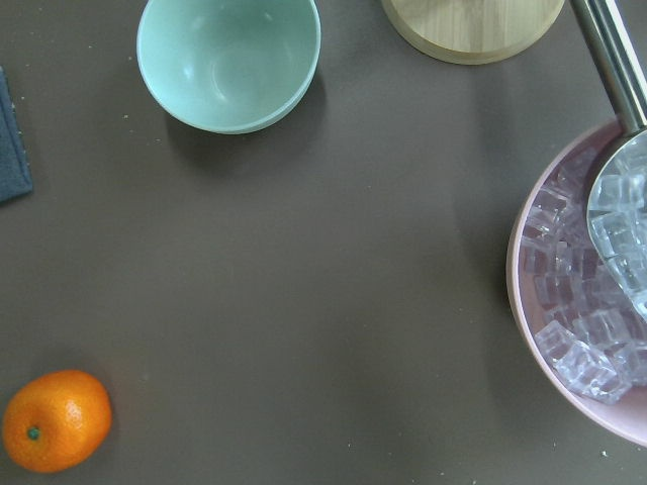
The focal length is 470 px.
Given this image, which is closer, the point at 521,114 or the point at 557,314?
the point at 557,314

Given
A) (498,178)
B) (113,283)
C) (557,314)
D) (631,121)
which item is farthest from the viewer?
(113,283)

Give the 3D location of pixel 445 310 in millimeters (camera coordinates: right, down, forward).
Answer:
(94, 54, 364)

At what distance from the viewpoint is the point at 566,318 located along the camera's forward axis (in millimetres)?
319

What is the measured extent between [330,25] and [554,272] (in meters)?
0.263

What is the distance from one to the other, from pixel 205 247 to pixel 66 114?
171 millimetres

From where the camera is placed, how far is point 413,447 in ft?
1.181

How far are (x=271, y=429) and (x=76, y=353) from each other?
17.6 centimetres

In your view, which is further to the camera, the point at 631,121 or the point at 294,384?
the point at 294,384

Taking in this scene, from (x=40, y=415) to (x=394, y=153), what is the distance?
0.328 meters

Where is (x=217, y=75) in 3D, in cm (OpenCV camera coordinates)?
(-8.8, -13.6, 38.3)

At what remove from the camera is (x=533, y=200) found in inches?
10.54

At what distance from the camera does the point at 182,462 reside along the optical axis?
37.6 cm

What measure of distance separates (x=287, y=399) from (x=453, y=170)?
225 millimetres

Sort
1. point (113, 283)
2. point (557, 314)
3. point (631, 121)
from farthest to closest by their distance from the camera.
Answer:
1. point (113, 283)
2. point (557, 314)
3. point (631, 121)

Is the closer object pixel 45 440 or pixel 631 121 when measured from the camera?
pixel 631 121

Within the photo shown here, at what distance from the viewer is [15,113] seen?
0.409m

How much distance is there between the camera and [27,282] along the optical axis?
398 mm

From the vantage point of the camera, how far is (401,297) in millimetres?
368

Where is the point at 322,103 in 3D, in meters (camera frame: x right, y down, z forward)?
(-0.001, -0.113, 0.385)

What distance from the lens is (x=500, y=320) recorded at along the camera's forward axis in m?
0.360

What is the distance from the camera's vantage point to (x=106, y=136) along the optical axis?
400 mm

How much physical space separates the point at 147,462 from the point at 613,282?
14.60 inches
